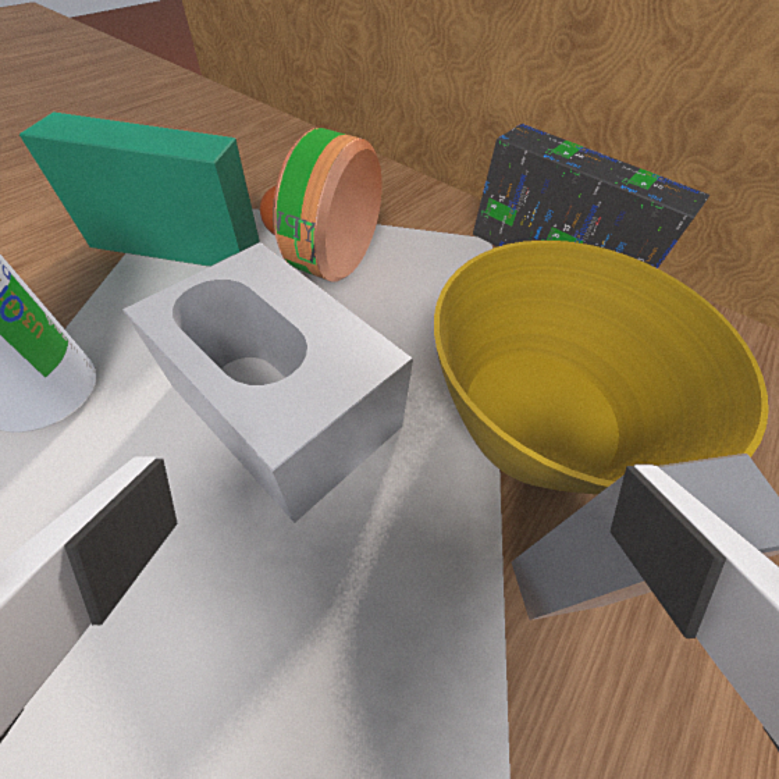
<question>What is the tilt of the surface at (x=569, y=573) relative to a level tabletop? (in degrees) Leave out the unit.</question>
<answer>90</answer>
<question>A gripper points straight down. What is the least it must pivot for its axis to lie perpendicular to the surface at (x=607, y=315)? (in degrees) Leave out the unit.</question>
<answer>67</answer>
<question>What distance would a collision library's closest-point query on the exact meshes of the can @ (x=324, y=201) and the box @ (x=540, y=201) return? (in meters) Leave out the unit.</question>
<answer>0.076</answer>
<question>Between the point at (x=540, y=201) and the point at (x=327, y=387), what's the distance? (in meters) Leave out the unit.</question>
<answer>0.211</answer>
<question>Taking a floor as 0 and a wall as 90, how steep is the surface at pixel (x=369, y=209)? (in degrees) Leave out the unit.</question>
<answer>90</answer>
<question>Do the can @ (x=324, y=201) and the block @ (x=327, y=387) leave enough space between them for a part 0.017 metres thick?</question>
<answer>yep</answer>
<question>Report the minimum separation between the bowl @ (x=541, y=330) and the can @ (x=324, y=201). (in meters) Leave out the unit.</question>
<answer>0.082</answer>
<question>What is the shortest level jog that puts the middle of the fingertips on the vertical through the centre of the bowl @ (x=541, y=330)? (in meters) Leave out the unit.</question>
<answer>0.119</answer>
